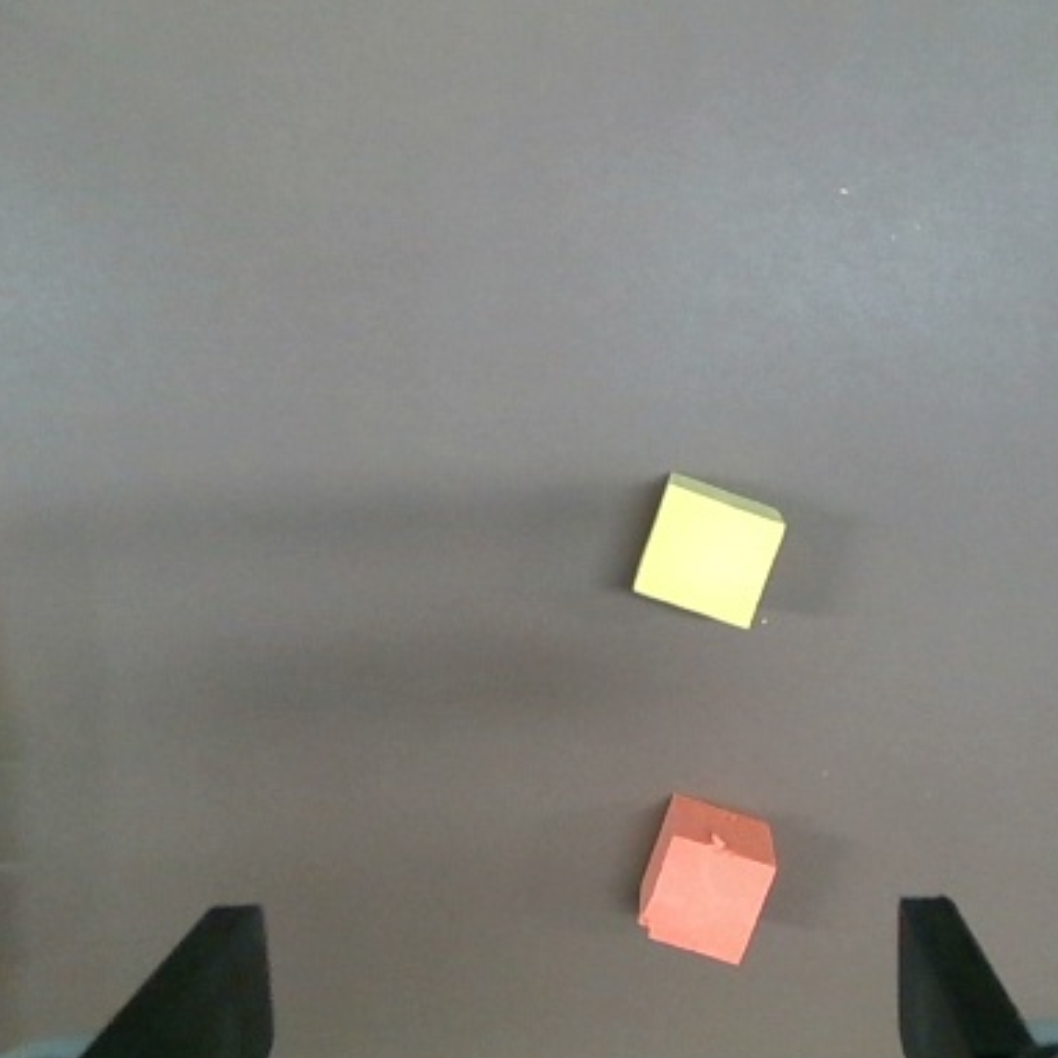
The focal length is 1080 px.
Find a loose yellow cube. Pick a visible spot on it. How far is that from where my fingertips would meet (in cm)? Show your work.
Where the fingertips would meet: pixel (587, 915), depth: about 16.4 cm
Loose yellow cube: pixel (707, 549), depth: about 54.4 cm
Forward = object depth - fingertip depth = 54.4 - 16.4 = 38.0 cm
Right of the fingertips: about 3.6 cm
Down from the fingertips: about -4.7 cm
Distance = sqrt(forward^2 + right^2 + down^2) = sqrt(38.0^2 + 3.6^2 + (-4.7)^2) = 38.5 cm
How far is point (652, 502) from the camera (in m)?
0.60
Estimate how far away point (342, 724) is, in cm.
62.6
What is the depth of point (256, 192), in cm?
57.9
